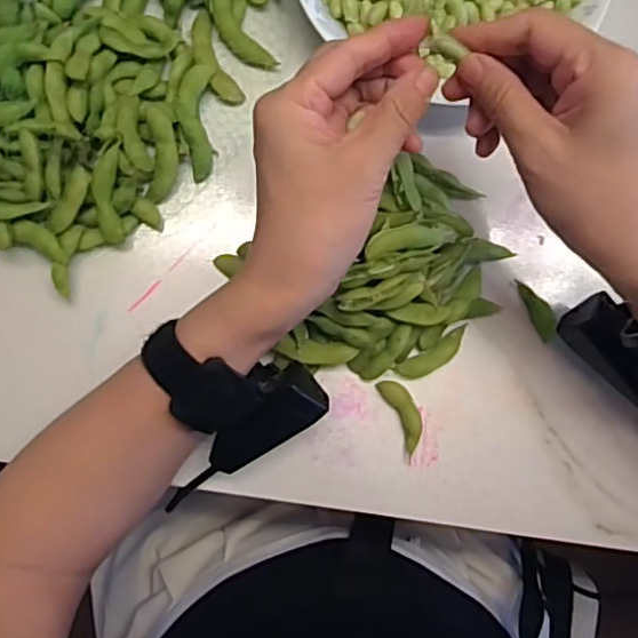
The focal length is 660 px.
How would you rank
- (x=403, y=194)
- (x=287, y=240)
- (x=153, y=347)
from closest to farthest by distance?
(x=287, y=240)
(x=153, y=347)
(x=403, y=194)

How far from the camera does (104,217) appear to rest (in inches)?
15.21

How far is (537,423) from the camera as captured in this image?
1.358 feet

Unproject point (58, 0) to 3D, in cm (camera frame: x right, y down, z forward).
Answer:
(-15.8, -19.3, 39.8)

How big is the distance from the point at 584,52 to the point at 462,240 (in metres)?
0.14

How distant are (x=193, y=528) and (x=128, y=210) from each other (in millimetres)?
300

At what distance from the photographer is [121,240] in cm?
39.3

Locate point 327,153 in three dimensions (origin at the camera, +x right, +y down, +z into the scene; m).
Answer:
(0.004, -0.072, 0.285)

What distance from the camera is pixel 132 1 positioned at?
411mm

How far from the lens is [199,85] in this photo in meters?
0.41

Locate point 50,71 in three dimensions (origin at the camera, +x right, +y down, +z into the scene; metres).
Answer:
(-0.154, -0.142, 0.377)

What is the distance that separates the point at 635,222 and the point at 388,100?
4.69 inches

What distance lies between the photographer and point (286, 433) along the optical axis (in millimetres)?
360

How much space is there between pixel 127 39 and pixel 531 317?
30.2 centimetres

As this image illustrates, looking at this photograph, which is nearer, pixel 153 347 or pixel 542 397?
pixel 153 347

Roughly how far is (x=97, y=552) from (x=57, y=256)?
167 mm

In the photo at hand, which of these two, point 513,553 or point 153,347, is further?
point 513,553

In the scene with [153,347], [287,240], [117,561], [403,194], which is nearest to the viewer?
[287,240]

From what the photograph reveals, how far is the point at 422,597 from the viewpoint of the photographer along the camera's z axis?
49.2 centimetres

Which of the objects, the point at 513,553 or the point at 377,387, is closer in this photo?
the point at 377,387

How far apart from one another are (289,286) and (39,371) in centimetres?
42.0

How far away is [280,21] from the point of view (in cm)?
42.7

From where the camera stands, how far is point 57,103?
382mm
